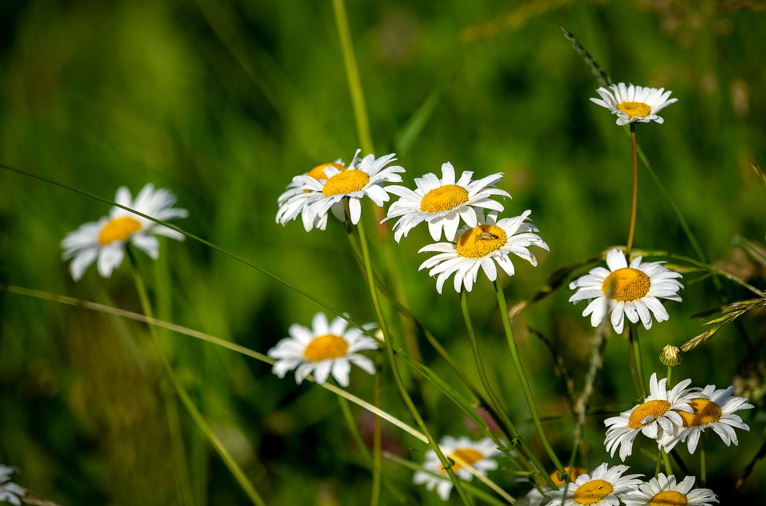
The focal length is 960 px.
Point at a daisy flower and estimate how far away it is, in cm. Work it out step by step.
Location: (482, 250)
Edge pixels: (418, 268), (536, 229)
Apparent span = sqrt((536 - 418)^2 + (268 - 229)^2) = 124 px
Real span: about 4.8 cm
Depth = focal length * real span / apparent span = 960 * 4.8 / 124 = 37.2 cm
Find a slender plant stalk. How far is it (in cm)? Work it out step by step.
Location: (524, 379)
Edge pixels: (495, 279), (565, 480)
Apparent span = sqrt((565 - 495)^2 + (480 - 279)^2) = 213 px
Real span: about 7.9 cm
Depth = focal length * real span / apparent span = 960 * 7.9 / 213 = 35.6 cm
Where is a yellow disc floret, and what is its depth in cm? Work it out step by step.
Location: (481, 241)
Edge pixels: (457, 249), (505, 233)
Apparent span = sqrt((505 - 457)^2 + (249 - 233)^2) = 51 px
Real span: about 1.9 cm
Depth = focal length * real span / apparent span = 960 * 1.9 / 51 = 35.8 cm
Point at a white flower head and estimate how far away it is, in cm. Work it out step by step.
Location: (443, 201)
Edge pixels: (383, 219), (506, 192)
Apparent span = sqrt((506 - 383)^2 + (219 - 192)^2) = 126 px
Real span: about 4.9 cm
Depth = focal length * real span / apparent span = 960 * 4.9 / 126 = 37.3 cm
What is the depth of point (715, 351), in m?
0.536
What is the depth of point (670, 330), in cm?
54.1
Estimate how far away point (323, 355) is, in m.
0.464
